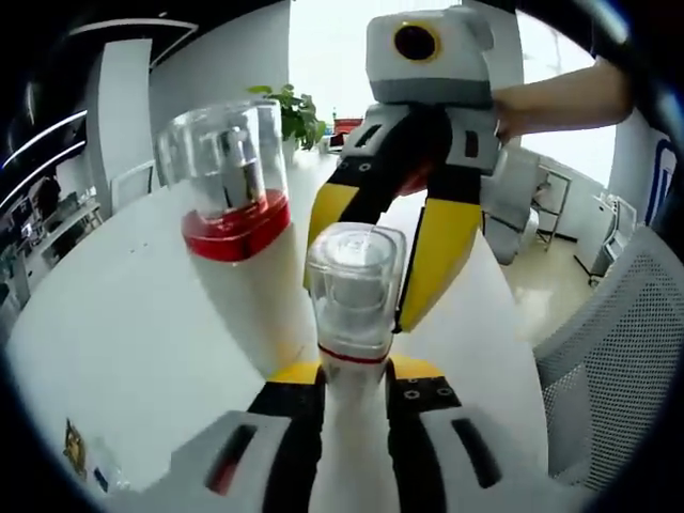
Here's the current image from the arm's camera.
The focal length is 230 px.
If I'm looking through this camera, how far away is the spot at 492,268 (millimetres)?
~247 mm
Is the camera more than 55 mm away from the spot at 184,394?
yes
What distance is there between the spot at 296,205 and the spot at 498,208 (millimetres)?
~1339 mm
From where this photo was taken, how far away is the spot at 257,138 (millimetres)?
~63 mm
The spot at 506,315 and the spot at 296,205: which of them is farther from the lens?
the spot at 296,205
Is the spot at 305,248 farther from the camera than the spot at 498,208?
no
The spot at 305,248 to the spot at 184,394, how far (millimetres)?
~225 mm
